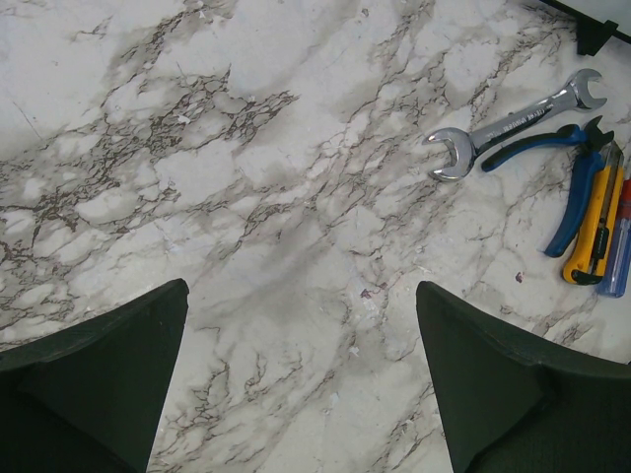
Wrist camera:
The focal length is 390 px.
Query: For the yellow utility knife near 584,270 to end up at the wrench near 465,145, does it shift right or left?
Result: left
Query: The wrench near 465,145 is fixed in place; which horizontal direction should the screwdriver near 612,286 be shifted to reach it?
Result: left
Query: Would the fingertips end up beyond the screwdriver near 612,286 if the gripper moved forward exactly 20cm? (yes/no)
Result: yes
